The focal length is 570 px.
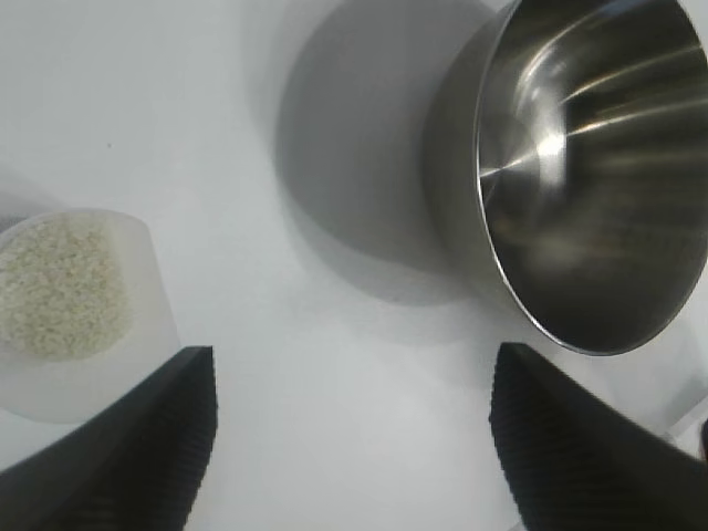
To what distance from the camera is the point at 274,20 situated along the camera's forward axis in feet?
0.950

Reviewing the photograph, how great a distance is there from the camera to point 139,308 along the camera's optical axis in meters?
0.260

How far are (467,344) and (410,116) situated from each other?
15.1 cm

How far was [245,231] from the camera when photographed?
0.946 ft

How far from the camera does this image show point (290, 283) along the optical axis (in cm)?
30.2

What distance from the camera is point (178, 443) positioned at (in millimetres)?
100

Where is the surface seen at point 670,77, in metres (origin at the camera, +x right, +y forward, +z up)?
(0.170, 0.316, 0.095)

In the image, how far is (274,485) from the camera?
12.14 inches

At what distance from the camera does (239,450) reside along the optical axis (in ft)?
0.973

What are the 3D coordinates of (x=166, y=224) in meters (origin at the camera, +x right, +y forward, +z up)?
(-0.091, 0.269, 0.013)

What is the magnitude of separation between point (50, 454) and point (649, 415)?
1.483 ft

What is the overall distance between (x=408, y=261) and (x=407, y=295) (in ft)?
0.068

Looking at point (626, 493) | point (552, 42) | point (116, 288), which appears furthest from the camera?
point (552, 42)

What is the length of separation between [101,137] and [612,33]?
26.7 cm

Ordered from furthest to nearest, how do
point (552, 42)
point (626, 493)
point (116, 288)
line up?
point (552, 42) → point (116, 288) → point (626, 493)

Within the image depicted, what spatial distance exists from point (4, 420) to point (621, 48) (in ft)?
1.167

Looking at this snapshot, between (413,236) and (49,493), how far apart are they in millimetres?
285

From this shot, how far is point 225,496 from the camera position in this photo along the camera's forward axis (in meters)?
0.293

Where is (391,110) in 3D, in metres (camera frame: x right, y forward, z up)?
(0.017, 0.330, 0.081)

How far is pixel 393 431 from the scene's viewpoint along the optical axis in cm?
34.9

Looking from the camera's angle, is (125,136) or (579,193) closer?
(125,136)

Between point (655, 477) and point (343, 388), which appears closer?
point (655, 477)
